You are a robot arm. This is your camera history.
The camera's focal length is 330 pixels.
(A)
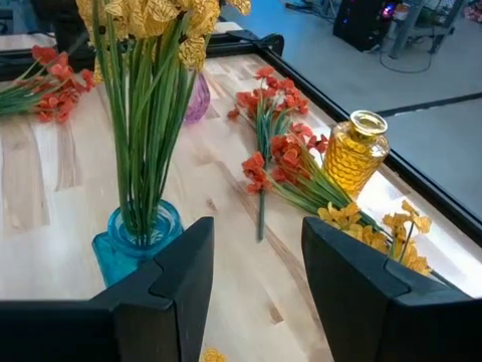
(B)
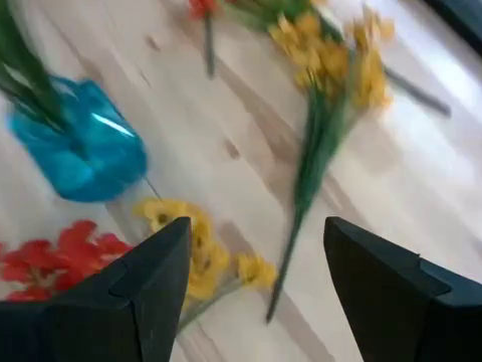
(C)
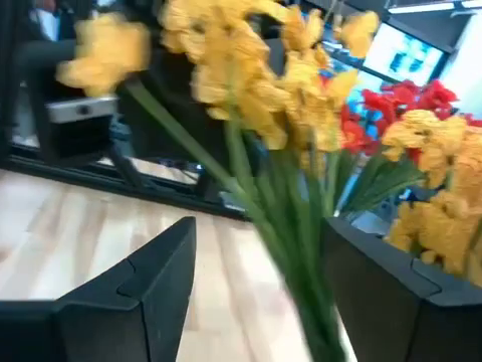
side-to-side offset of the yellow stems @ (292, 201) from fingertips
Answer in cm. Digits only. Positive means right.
+1.3
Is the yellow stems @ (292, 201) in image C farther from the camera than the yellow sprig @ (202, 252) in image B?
No.
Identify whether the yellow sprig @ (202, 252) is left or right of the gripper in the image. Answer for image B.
left
